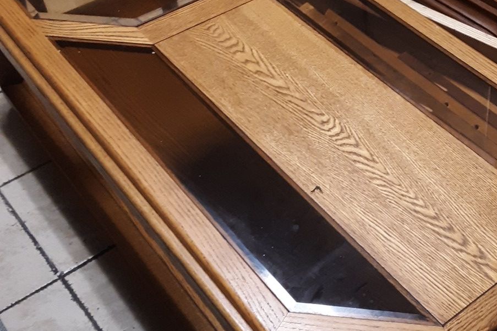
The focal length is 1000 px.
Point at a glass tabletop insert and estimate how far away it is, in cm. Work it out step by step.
Position in the image: (235, 185)
Endpoints: (63, 43), (419, 314)
Size in the image = √((419 - 63)² + (314 - 43)²) = 447 px
Real size ≈ 56.0 cm
Distance from the camera = focal length × real size / size in the image = 1000 × 56.0 / 447 = 125.3 cm
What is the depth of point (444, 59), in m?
1.422
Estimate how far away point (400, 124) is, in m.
1.322
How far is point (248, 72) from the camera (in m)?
1.396
